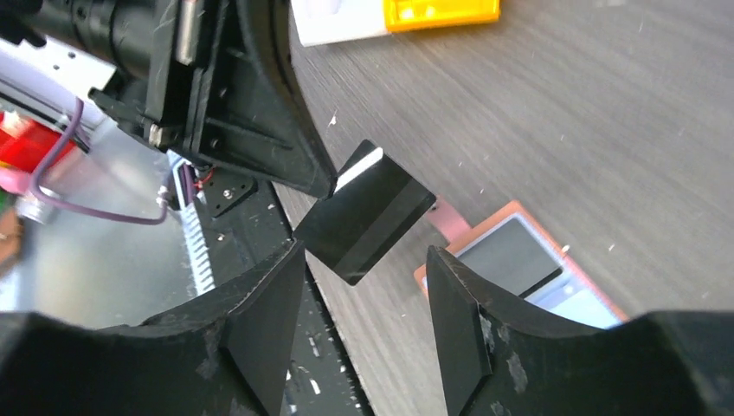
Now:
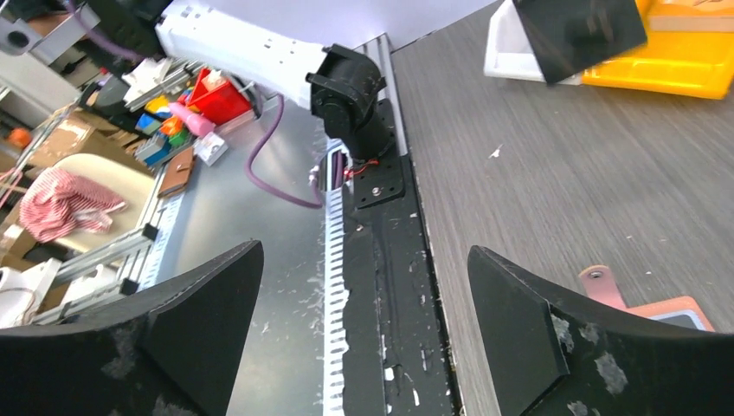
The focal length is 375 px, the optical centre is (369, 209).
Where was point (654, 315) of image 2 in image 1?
[493, 228]
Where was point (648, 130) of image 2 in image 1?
[454, 61]
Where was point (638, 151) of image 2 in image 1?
[450, 83]
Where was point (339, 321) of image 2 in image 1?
hidden
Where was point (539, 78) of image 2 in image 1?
[351, 36]
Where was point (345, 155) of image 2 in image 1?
[191, 166]
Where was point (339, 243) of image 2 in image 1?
[205, 259]
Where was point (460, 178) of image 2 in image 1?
hidden
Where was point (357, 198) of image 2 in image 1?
[212, 207]
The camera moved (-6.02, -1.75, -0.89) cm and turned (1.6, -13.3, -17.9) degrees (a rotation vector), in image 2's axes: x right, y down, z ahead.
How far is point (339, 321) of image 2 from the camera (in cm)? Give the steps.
Same point in image 1: hidden, so can't triangulate
Depth by eye ≈ 41.1 cm
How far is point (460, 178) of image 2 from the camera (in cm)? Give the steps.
Same point in image 1: hidden, so can't triangulate
Depth by eye ≈ 44.5 cm
